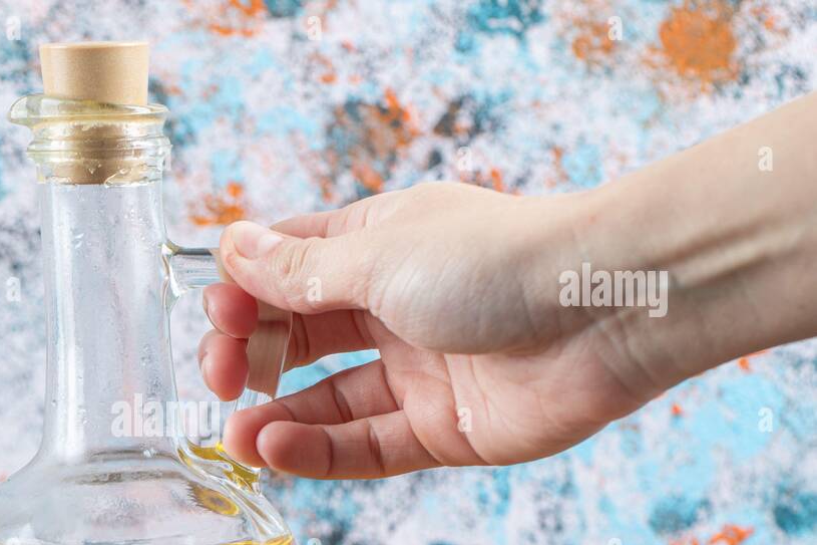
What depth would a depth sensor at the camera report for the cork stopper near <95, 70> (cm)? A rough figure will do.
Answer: 48cm from the camera.
